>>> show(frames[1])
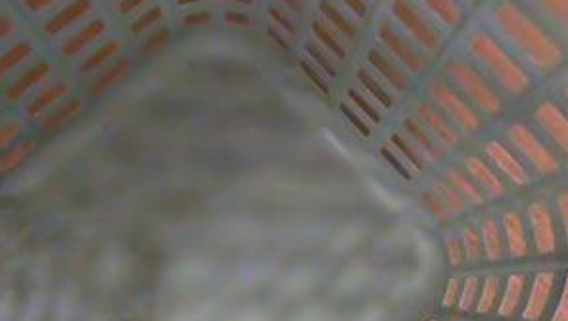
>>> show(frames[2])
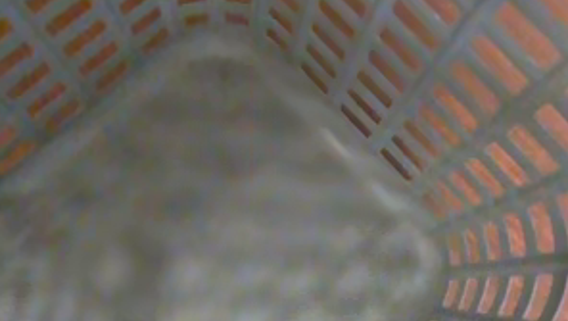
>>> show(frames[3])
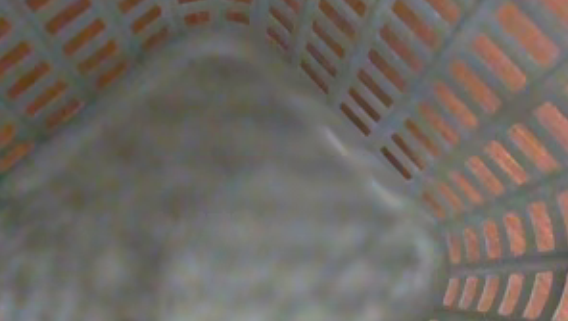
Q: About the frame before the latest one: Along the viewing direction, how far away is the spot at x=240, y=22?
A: 393mm
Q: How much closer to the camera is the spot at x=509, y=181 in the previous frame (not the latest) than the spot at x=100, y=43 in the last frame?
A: 70mm
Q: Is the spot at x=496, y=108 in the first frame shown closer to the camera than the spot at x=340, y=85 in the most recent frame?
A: Yes
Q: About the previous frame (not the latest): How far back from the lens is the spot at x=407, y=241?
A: 383mm
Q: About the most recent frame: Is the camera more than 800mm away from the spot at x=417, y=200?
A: No
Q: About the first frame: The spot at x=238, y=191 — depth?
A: 388mm
